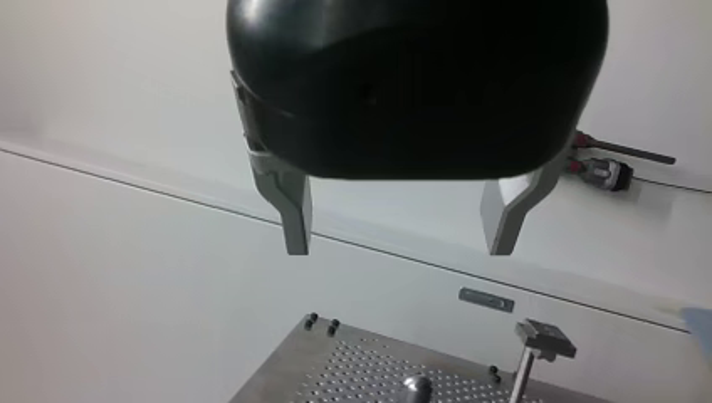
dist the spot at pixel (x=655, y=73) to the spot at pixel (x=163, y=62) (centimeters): 129.3
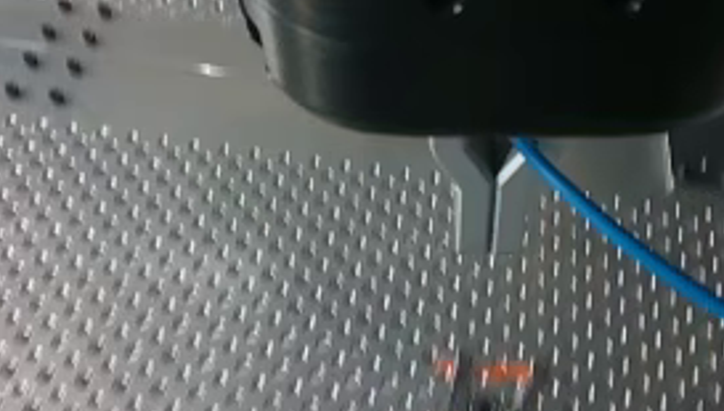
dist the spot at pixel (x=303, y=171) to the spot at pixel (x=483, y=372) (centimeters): 17.7
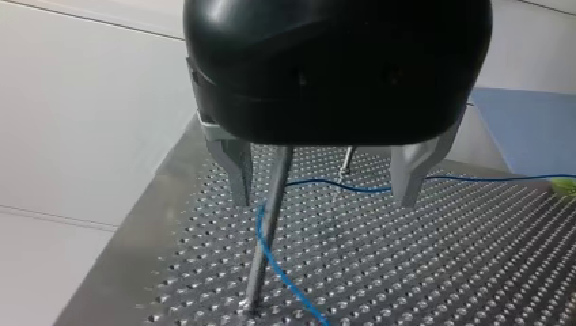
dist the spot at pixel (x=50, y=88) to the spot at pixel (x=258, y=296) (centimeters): 115.2
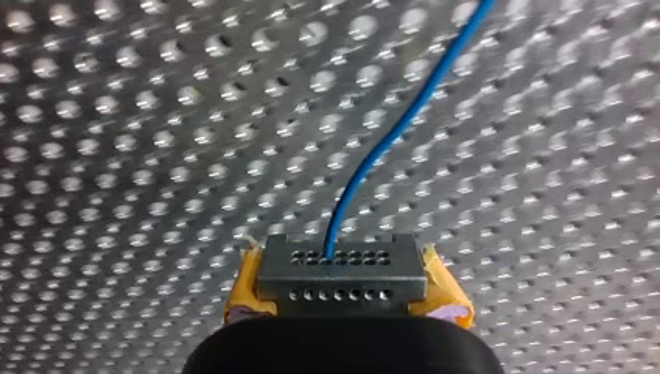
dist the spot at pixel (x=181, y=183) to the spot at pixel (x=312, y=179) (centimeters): 6.7
